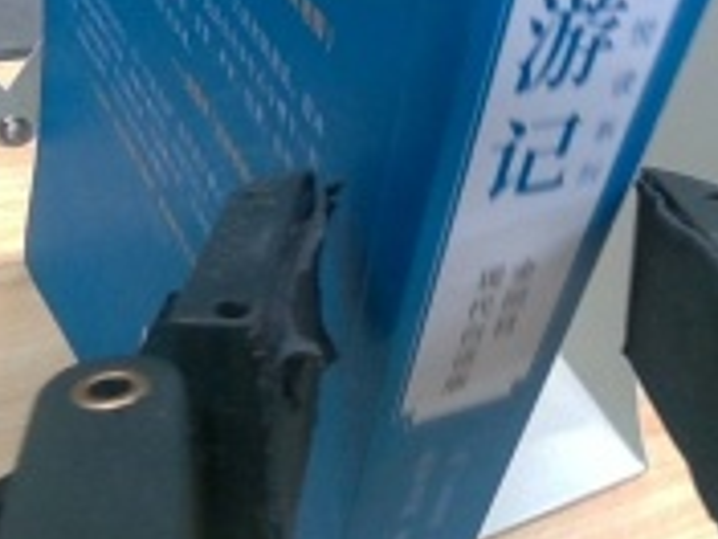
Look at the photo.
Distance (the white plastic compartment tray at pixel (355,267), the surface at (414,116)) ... Not in the image.
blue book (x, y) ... (336,71)
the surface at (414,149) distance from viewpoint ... 7.8 cm.
